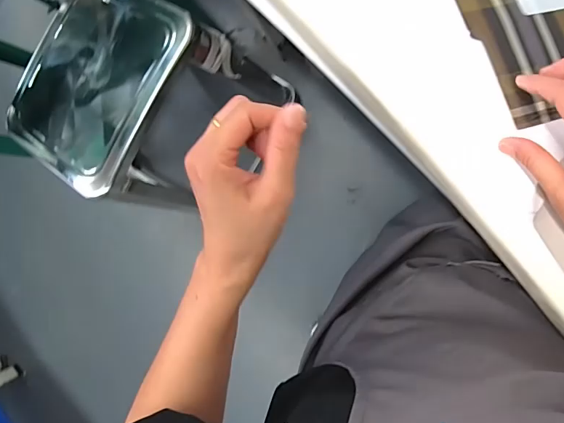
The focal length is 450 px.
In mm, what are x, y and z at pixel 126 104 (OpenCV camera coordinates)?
(-228, -151, 597)

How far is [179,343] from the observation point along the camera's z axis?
1.039ft

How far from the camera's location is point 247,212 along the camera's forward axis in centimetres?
28.4

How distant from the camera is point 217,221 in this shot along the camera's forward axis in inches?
11.44

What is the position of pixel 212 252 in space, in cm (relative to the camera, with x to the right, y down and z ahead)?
(-4.9, 2.7, 30.9)

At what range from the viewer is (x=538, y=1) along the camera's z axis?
270 mm

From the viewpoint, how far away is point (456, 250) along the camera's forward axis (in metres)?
0.458

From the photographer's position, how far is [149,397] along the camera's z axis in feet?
1.073

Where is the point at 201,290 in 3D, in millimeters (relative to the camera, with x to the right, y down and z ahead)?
(-59, 53, 313)

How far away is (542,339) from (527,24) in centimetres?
24.2

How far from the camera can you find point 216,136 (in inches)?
11.01

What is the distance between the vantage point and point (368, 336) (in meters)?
0.356

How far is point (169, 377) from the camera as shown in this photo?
31.9cm
